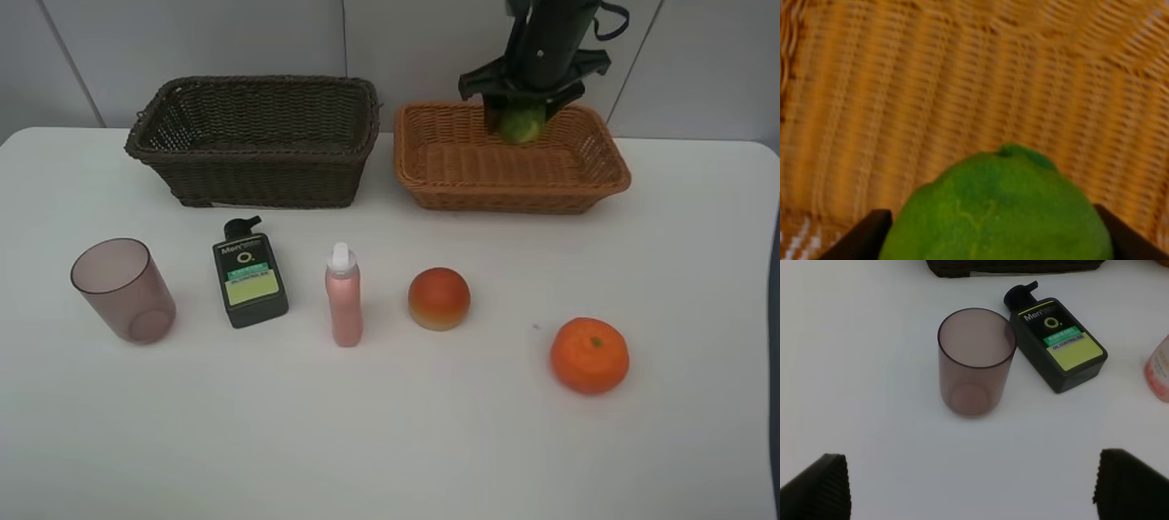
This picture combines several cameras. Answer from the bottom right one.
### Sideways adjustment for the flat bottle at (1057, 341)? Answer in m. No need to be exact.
Estimate: 0.12 m right.

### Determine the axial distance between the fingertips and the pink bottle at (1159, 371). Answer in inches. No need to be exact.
That'd be 10 in.

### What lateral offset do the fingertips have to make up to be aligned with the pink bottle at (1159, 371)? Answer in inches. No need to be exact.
Looks like 9 in right.

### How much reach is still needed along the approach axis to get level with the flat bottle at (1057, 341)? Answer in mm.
Roughly 281 mm.

